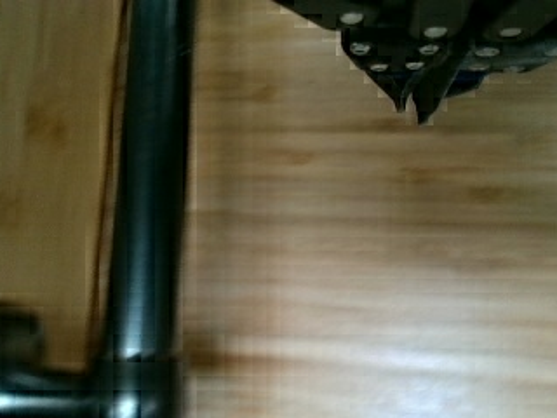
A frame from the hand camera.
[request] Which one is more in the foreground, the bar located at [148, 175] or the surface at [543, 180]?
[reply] the bar located at [148, 175]
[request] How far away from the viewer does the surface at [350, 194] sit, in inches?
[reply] 8.9 inches
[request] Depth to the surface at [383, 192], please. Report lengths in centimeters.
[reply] 22.3 centimeters
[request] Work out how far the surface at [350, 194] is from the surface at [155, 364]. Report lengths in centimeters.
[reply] 10.9 centimeters
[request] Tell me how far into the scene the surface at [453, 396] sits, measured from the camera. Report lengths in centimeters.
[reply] 20.4 centimeters
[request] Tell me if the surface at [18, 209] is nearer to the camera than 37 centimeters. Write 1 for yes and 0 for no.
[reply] 1
